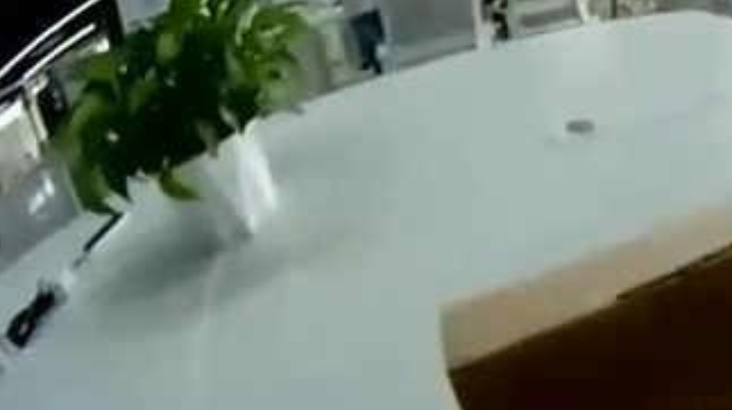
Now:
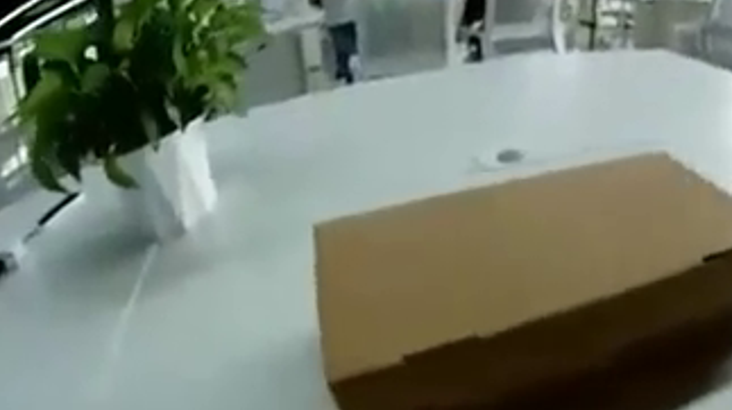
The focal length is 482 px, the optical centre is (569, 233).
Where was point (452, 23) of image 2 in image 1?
[477, 4]
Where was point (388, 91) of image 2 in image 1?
[434, 74]
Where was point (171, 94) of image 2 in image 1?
[225, 98]
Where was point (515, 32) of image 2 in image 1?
[540, 6]
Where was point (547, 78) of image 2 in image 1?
[592, 47]
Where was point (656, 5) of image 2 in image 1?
out of view
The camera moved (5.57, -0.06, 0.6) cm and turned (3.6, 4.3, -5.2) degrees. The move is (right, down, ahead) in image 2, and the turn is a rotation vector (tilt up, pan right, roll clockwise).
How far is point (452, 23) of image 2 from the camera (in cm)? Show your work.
Same point in image 1: (477, 4)
Lens distortion: too large to triangulate
Depth by eye ≈ 194.5 cm
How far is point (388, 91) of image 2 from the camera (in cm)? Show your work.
Same point in image 1: (434, 74)
Lens distortion: too large to triangulate
Depth by eye ≈ 93.2 cm
